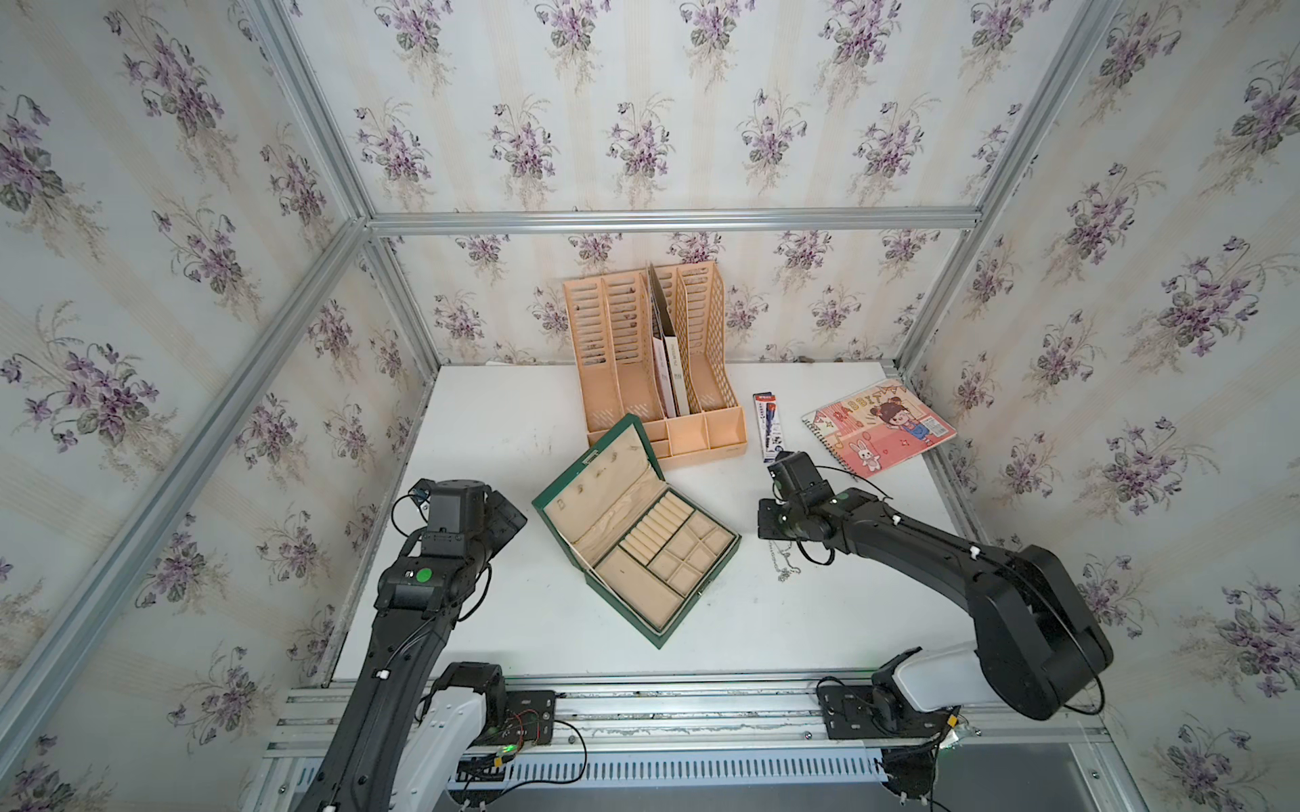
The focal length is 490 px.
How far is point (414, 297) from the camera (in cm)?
111.9
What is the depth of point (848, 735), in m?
0.730
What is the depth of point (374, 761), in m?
0.411
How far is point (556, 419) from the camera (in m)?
1.107
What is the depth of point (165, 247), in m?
0.597
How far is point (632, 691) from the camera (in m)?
0.782
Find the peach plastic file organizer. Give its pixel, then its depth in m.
(611, 323), 1.131 m
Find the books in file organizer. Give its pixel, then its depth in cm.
(670, 363), 90.2 cm
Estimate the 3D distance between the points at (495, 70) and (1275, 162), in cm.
102.3
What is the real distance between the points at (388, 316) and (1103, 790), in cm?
147.6
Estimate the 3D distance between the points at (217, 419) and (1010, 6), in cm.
125.6
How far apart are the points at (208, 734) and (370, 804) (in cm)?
42.9
